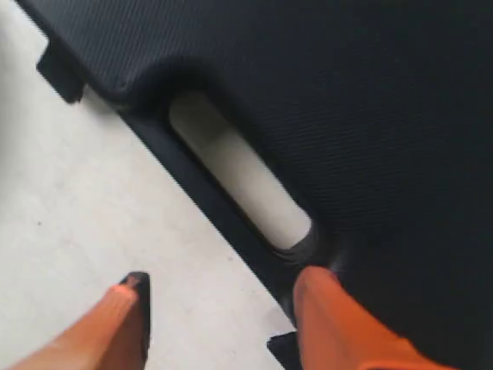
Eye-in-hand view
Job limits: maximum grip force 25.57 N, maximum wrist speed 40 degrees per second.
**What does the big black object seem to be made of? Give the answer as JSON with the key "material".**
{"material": "plastic"}

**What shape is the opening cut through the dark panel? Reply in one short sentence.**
It is a long slot with rounded ends.

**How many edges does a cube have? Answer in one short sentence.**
A cube has 12 edges.

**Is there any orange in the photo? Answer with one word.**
Yes

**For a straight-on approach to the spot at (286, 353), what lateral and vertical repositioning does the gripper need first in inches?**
Slide 1.1 in right and 2.9 in down.

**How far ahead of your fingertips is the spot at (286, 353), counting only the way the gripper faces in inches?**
2.5 in along the approach axis.

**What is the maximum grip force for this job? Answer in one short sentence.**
The maximum grip force is 25.57 N.

